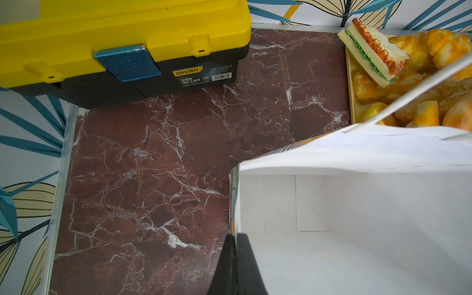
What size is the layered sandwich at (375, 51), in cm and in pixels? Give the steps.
Actual span ≈ 14.2 cm
Edges: (349, 25), (397, 73)
Apparent span = √((397 - 349)² + (73 - 25)²) = 68 px
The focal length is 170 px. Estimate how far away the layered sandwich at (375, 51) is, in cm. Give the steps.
Depth = focal length · actual span / apparent span = 170 · 14.2 / 68 = 35.5 cm
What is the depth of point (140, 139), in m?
0.354
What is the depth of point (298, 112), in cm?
37.8
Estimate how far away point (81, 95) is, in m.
0.290
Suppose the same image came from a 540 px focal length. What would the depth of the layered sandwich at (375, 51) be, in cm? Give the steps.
Depth = focal length · actual span / apparent span = 540 · 14.2 / 68 = 112.8 cm
